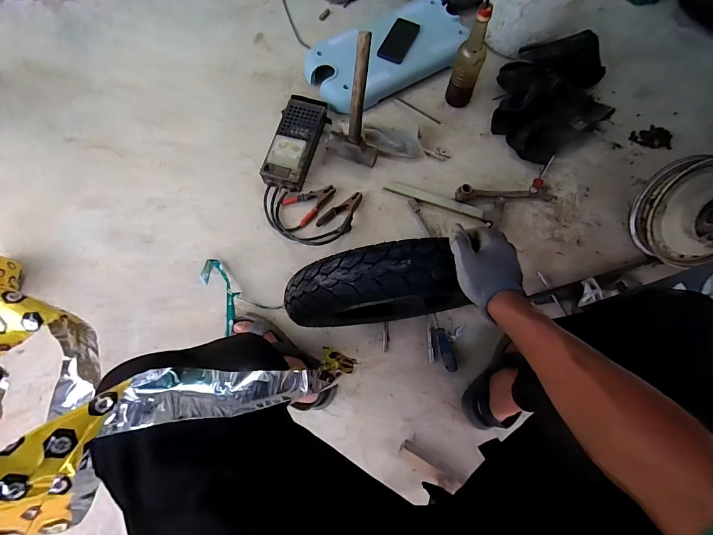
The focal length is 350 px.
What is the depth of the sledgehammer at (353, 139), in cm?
89.3
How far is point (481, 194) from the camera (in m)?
0.931
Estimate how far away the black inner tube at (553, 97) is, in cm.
103.7
